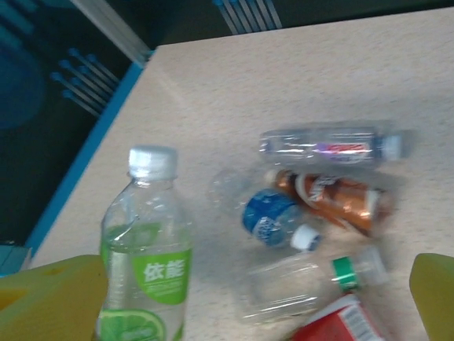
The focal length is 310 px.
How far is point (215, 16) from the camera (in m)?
0.661
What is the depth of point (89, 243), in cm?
56.0
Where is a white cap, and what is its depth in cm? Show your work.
Pixel: (306, 239)
Endpoints: (293, 232), (317, 244)
Span in the image = √((317 - 293)² + (244 - 232)²) = 27 px
True span ≈ 3.0 cm
Depth = focal length · true span / span in the image = 310 · 3.0 / 27 = 34.4 cm
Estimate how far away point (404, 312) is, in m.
0.312
